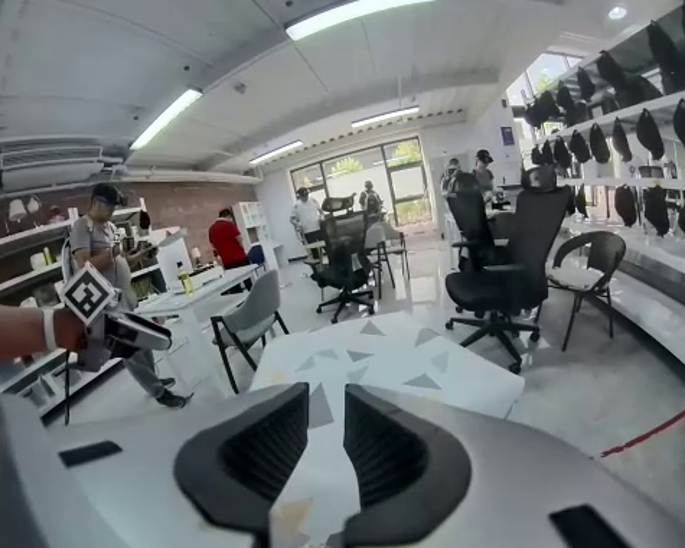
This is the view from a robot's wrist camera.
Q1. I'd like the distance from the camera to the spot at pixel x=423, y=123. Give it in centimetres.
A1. 412.1 centimetres

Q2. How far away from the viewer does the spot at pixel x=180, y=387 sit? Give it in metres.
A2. 1.457 metres

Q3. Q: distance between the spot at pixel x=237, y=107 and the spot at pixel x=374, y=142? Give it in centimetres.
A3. 307.2 centimetres

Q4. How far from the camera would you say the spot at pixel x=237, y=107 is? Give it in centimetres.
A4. 239.6 centimetres

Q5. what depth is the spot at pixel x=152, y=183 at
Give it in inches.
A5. 115.0 inches

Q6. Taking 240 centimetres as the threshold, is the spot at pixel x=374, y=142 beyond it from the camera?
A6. yes

